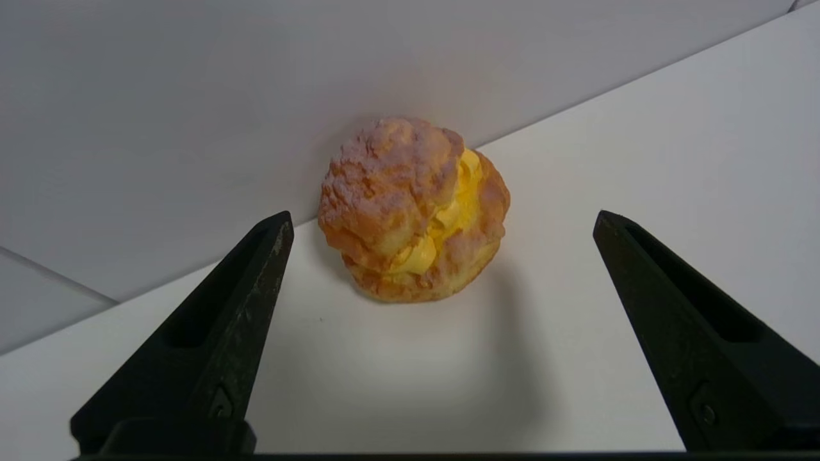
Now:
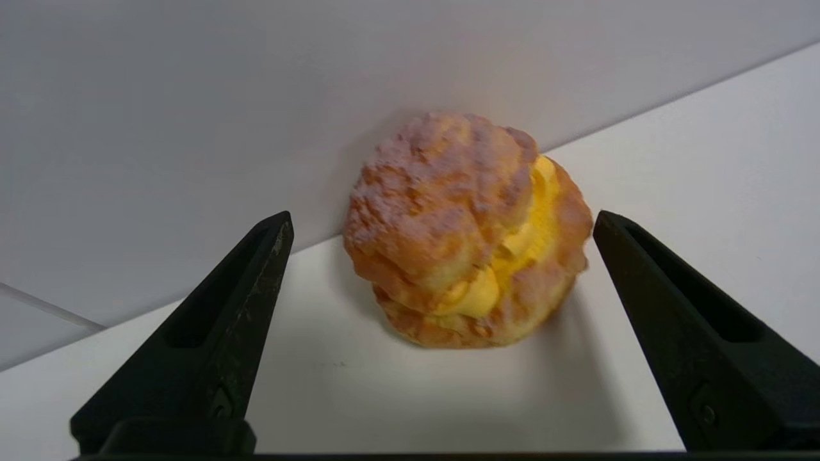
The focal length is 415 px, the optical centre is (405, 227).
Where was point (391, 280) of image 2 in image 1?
[355, 247]
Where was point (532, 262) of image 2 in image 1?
[459, 231]
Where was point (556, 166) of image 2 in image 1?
[481, 158]
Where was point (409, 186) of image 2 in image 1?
[364, 176]
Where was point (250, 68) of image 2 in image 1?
[239, 88]
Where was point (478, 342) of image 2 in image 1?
[424, 295]
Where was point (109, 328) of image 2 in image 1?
[121, 303]
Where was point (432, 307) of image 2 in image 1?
[386, 267]
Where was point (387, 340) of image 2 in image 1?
[355, 299]
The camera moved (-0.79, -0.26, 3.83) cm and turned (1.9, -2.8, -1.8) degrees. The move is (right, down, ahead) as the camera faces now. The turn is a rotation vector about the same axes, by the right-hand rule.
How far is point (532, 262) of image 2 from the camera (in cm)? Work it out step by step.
Match in image 1: (459, 231)
Lens distortion: small
With the camera's turn undone = (459, 231) rotated by (-1.9, 2.8, 1.8) degrees = (479, 247)
Parallax in x = 479 − 532 = -53 px
Pixels from centre = 479 − 405 = 74 px
Depth = (focal length × move right − pixels from centre × move ahead) / parallax = (415 × (-0.79) − 74 × 3.83) / (-53) = (-327.85 − 283.42) / (-53) = -611.27 / (-53) = 11.5 cm
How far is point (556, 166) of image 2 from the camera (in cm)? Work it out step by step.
Match in image 1: (481, 158)
Lens distortion: small
With the camera's turn undone = (481, 158) rotated by (-1.9, 2.8, 1.8) degrees = (504, 174)
Parallax in x = 504 − 556 = -52 px
Pixels from centre = 504 − 405 = 99 px
Depth = (focal length × move right − pixels from centre × move ahead) / parallax = (415 × (-0.79) − 99 × 3.83) / (-52) = (-327.85 − 379.17) / (-52) = -707.02 / (-52) = 13.6 cm
